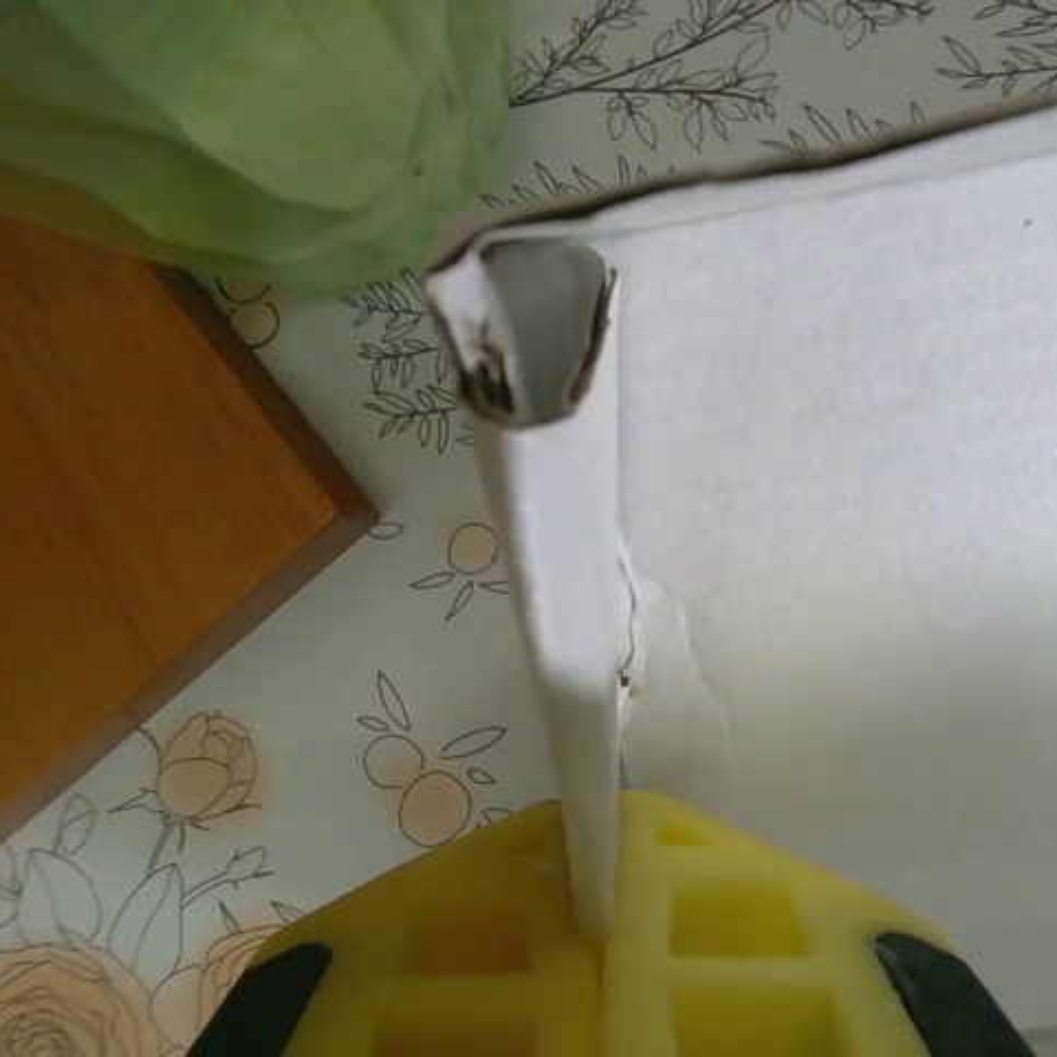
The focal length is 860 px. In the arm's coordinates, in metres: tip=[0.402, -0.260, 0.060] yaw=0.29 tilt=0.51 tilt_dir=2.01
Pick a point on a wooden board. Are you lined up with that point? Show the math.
Wooden board: pixel (106, 494)
Spot straight below the gripper: (618, 780)
Error right in the image ≈ -0.073 m
Error up in the image ≈ 0.042 m
Image right, in the arm's axes = (cos(yaw), sin(yaw)) = (cos(0.29), sin(0.29)) = (0.958, 0.286)
Image up, in the arm's axes = (-sin(yaw), cos(yaw)) = (-0.286, 0.958)
Move = error right × image right + error up × image up = -0.073 × (0.958, 0.286) + 0.042 × (-0.286, 0.958) = (-0.082, 0.019) m
Goal = tip + move = (0.402, -0.260) + (-0.082, 0.019) = (0.320, -0.241) m
Distance to move = √((-0.082)² + 0.019²) = 0.084 m
Lined up (within 0.02 m)? 0.084 ≥ 0.02, so no
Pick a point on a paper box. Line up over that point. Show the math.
Paper box: pixel (879, 445)
Spot straight below the gripper: (618, 780)
Error right in the image ≈ 0.037 m
Error up in the image ≈ 0.045 m
Image right, in the arm's axes = (cos(yaw), sin(yaw)) = (cos(0.29), sin(0.29)) = (0.958, 0.286)
Image up, in the arm's axes = (-sin(yaw), cos(yaw)) = (-0.286, 0.958)
Move = error right × image right + error up × image up = 0.037 × (0.958, 0.286) + 0.045 × (-0.286, 0.958) = (0.023, 0.054) m
Goal = tip + move = (0.402, -0.260) + (0.023, 0.054) = (0.425, -0.206) m
Distance to move = √(0.023² + 0.054²) = 0.059 m
Lined up already (within 0.02 m)? 0.059 ≥ 0.02, so no
